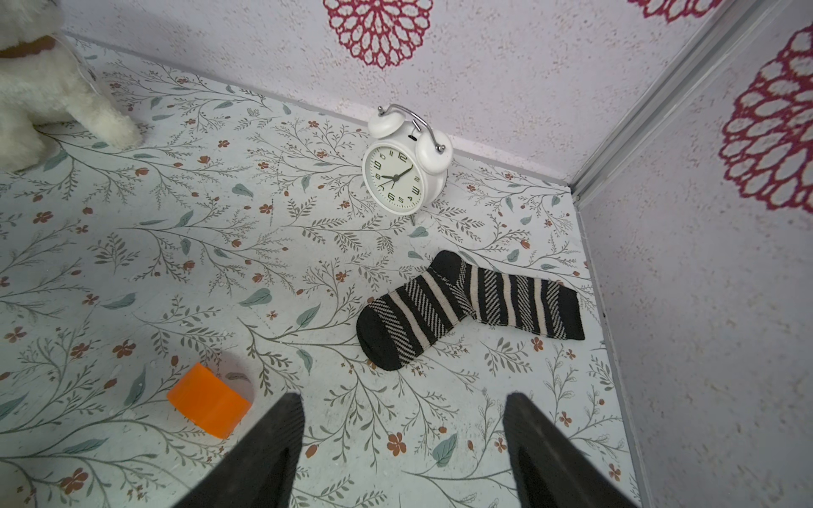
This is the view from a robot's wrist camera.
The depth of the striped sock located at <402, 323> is 33.7 centimeters.
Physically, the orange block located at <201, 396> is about 6.1 centimeters in length.
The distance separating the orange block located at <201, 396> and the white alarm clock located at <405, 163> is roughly 30.6 centimeters.
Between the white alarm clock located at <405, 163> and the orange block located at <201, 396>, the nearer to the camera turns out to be the orange block.
